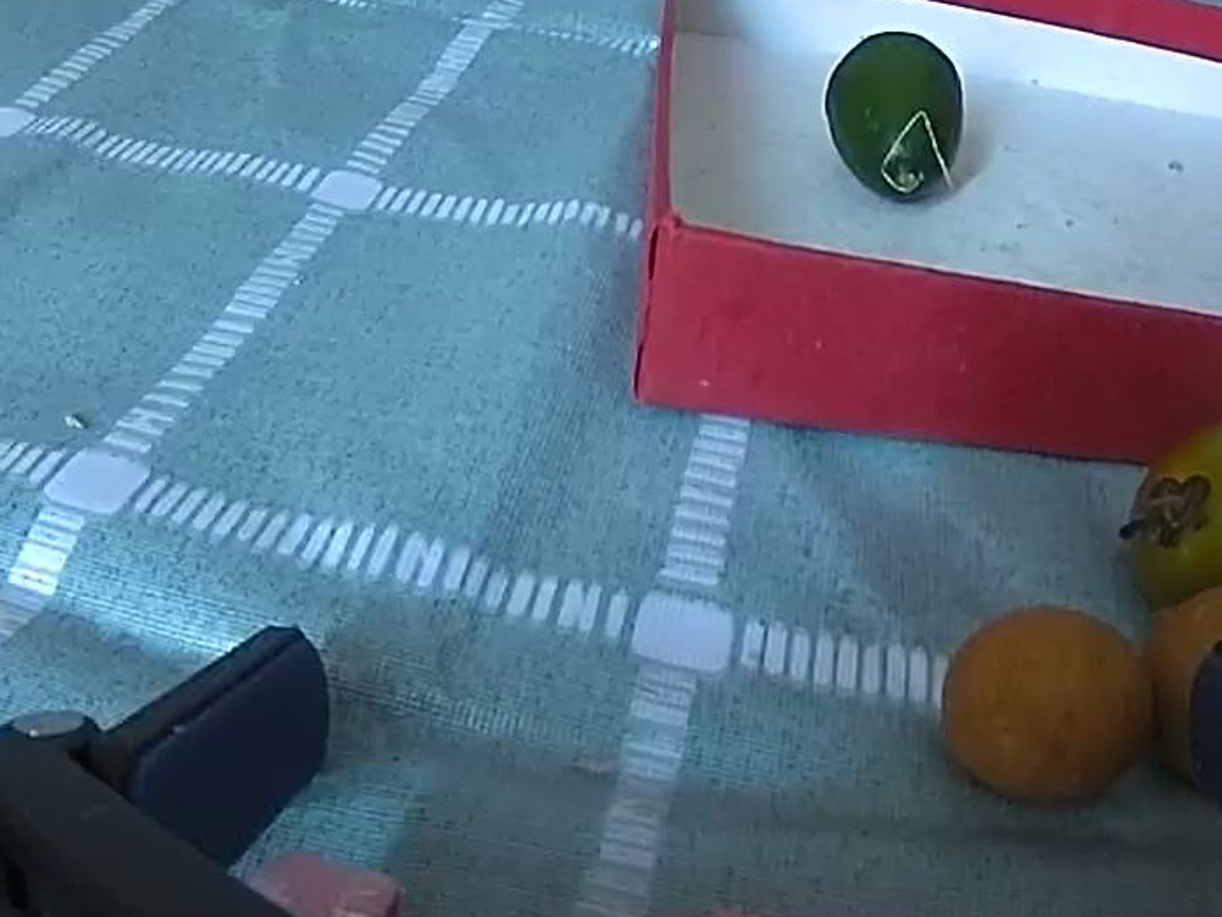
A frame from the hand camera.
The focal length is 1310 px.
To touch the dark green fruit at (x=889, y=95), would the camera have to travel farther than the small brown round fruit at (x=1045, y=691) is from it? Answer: yes
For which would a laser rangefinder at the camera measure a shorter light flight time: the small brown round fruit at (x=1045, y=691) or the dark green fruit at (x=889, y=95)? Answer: the small brown round fruit
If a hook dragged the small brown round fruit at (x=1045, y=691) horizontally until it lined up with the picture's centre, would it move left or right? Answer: left
